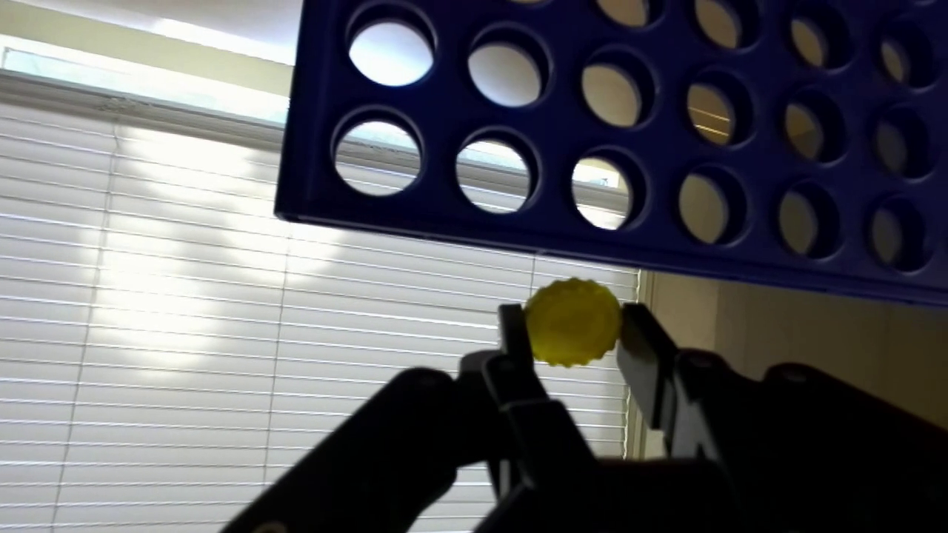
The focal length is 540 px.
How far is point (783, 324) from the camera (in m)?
0.915
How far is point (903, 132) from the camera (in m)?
0.195
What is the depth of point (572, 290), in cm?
16.1
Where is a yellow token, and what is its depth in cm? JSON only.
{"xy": [574, 313], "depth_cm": 16.0}
